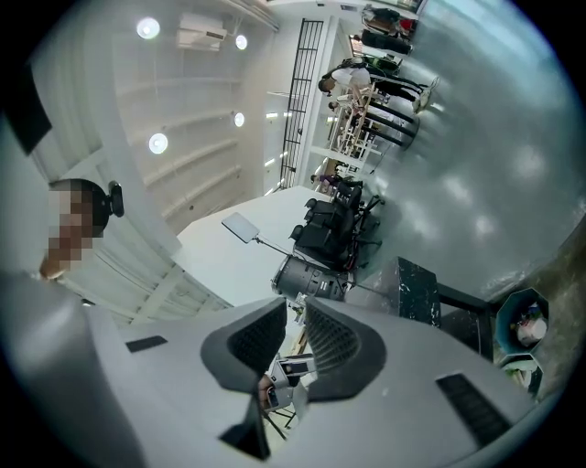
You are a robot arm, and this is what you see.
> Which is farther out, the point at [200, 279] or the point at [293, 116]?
point at [293, 116]
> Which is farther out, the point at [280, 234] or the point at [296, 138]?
point at [296, 138]
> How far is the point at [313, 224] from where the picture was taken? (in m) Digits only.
2.63
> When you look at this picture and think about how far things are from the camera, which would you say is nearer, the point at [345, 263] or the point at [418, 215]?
point at [418, 215]
